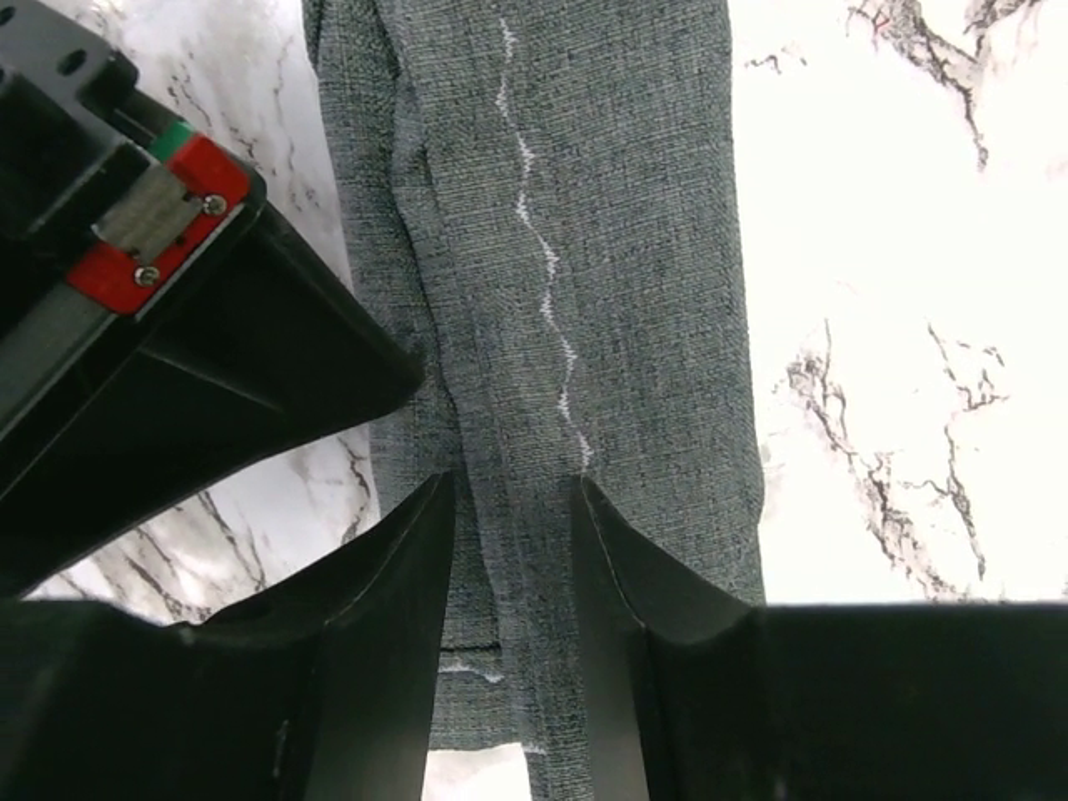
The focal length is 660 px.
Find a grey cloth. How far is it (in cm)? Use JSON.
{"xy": [531, 151], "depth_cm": 14.1}
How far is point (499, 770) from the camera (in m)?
0.197
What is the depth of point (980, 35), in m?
0.153
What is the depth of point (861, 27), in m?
0.152
